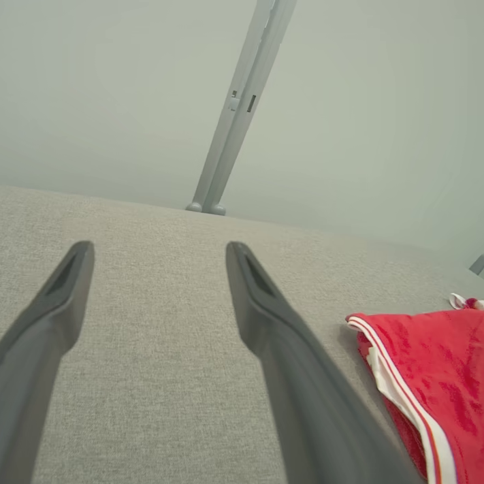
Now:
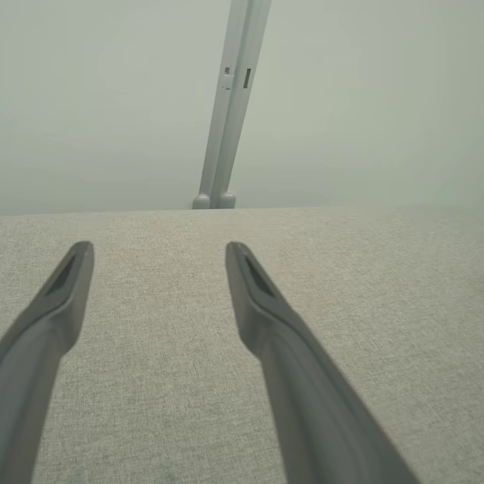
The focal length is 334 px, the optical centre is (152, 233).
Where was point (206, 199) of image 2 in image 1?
[198, 207]
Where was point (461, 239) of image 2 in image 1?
[415, 272]
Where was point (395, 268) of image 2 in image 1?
[350, 283]
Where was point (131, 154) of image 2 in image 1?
[136, 155]
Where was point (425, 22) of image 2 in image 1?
[419, 79]
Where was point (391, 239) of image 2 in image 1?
[353, 261]
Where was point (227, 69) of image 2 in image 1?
[234, 92]
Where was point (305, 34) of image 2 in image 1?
[309, 72]
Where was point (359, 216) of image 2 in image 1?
[329, 239]
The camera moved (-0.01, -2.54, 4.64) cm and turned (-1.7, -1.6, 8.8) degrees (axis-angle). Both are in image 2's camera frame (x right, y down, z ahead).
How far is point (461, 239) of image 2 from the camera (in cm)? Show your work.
Match in image 1: (415, 272)
Lens distortion: too large to triangulate
Estimated depth: about 41.7 cm
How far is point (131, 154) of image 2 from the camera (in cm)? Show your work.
Match in image 1: (136, 155)
Lens distortion: small
Corrected for the turn = (136, 155) rotated by (1.7, 1.6, -8.8) degrees = (133, 147)
Parallax in y = 147 - 154 = -7 px, too small to triangulate
Estimated depth: about 66.1 cm
